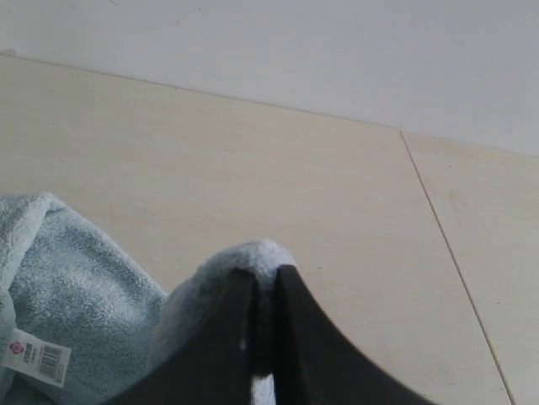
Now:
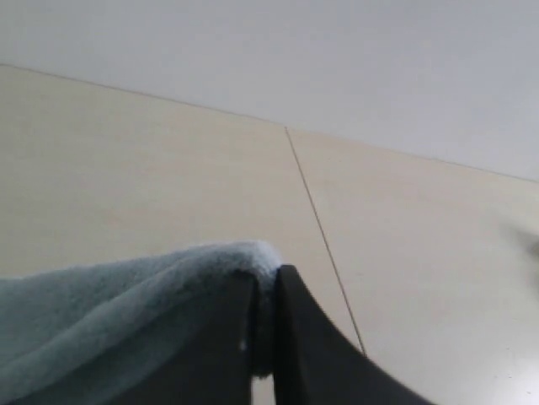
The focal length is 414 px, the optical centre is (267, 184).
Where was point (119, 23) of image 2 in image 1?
[233, 32]
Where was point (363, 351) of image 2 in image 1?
[509, 397]
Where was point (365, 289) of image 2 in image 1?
[507, 322]
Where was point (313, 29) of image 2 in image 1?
[440, 23]
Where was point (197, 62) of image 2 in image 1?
[309, 66]
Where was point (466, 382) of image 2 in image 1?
out of view
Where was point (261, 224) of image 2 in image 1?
[380, 241]
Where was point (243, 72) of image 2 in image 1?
[357, 74]
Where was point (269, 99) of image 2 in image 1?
[383, 101]
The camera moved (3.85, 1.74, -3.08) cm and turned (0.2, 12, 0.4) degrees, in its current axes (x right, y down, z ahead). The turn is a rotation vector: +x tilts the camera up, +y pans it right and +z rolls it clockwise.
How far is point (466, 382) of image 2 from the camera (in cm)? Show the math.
Same point in image 1: out of view, so can't triangulate
Estimated depth ≈ 51.3 cm
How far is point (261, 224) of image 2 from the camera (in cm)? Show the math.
Same point in image 1: (380, 241)
Lens distortion: small
Without the rotation = (380, 241) rotated by (-0.2, -12, -0.4) degrees = (291, 240)
Shift in x = 291 - 261 = 30 px
Pixels from centre = 291 - 267 = 24 px
Depth = (focal length * move right - pixels from centre * move ahead) / shift = (414 * 3.85 - 24 * (-3.08)) / 30 = (1593.9 - (-73.92)) / 30 = 1667.82 / 30 = 55.6 cm
